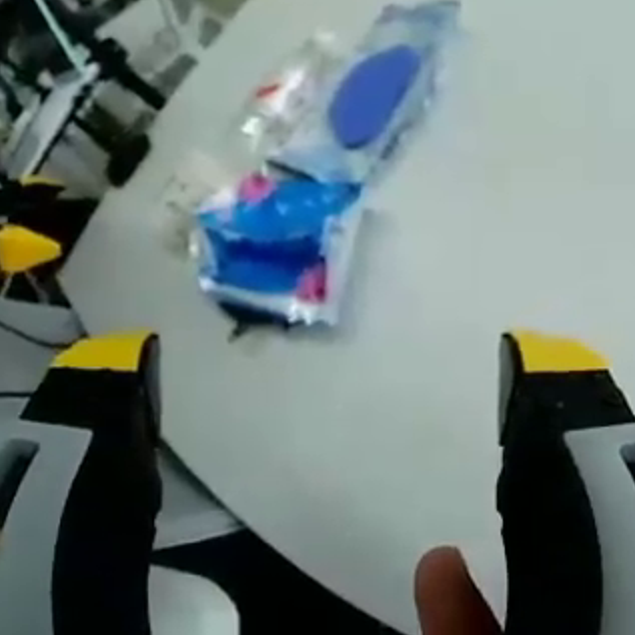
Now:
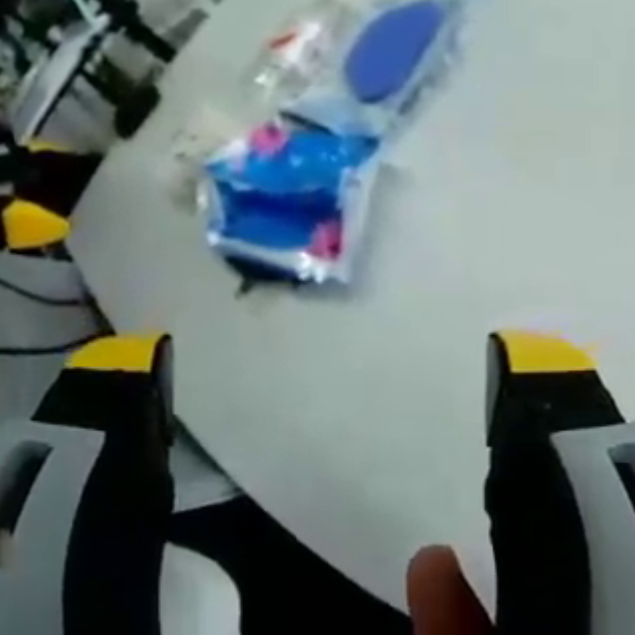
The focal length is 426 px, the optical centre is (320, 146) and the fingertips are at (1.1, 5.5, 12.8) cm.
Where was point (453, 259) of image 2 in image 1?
[435, 297]
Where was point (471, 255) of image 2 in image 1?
[452, 292]
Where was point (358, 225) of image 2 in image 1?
[342, 270]
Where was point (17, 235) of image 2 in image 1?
[8, 259]
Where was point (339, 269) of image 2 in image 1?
[326, 311]
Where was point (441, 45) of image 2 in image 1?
[420, 88]
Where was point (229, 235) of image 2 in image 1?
[220, 281]
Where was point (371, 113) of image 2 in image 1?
[354, 159]
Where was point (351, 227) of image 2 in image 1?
[335, 272]
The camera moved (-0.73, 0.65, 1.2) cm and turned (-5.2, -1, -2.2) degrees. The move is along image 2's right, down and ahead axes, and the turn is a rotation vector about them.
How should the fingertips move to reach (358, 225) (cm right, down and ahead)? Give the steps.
In image 1: (342, 270)
Lens distortion: small
With the camera's turn undone = (342, 270) rotated by (5.2, 1, 2.2) degrees = (345, 230)
Disparity in x = 345 - 358 = -13 px
Pixels from centre = 345 - 320 = 25 px
Depth = (focal length * move right - pixels from centre * move ahead) / disparity = (426 * (-0.73) - 25 * 1.2) / (-13) = (-310.98 - 30) / (-13) = -340.98 / (-13) = 26.2 cm
Right of the camera = (x - centre x) * depth / focal length = (358 - 320) * 26.2 / 426 = 2.3 cm
Down from the camera = (y - centre y) * depth / focal length = (225 - 146) * 26.2 / 426 = 4.9 cm
Offset = (right, down, depth) - fingertips = (2.3, 4.9, 26.2) - (1.1, 5.5, 12.8) = (1.2, -0.6, 13.4) cm
Is that point where the fingertips would close? no
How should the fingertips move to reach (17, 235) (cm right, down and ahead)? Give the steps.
In image 1: (8, 259)
Lens distortion: too large to triangulate
Estimated depth: about 22.9 cm
Right of the camera: about -20.5 cm
Down from the camera: about 6.0 cm
Offset = (right, down, depth) - fingertips = (-20.5, 6.0, 22.9) - (1.1, 5.5, 12.8) = (-21.6, 0.5, 10.1) cm
Is that point where the fingertips would close? no
